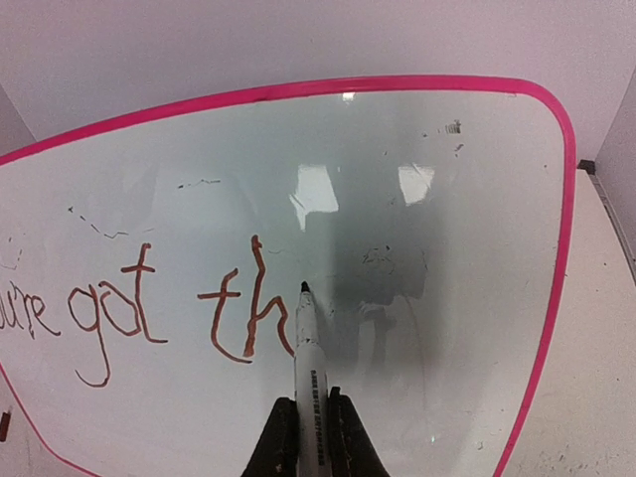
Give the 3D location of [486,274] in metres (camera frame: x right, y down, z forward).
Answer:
(0.072, 0.015, 0.128)

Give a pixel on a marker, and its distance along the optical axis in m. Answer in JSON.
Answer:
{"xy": [308, 362], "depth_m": 0.101}

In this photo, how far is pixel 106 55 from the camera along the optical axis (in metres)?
0.439

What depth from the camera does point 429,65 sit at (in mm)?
397

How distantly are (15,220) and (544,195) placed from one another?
28.7cm

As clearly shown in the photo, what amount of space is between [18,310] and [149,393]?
126 mm

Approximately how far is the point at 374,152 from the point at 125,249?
4.89 inches

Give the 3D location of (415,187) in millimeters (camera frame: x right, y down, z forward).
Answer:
(39, -19, 124)

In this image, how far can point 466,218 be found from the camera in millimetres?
124

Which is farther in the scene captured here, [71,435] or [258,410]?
[71,435]

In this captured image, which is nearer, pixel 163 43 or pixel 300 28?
pixel 300 28

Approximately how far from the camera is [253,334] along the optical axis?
153 millimetres

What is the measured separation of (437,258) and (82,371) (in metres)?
0.231

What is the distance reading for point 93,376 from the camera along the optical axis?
0.186 m

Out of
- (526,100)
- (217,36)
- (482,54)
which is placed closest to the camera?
(526,100)

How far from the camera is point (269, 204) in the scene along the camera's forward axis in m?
0.134

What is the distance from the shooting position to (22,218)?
0.160 metres

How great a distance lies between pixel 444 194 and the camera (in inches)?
4.82
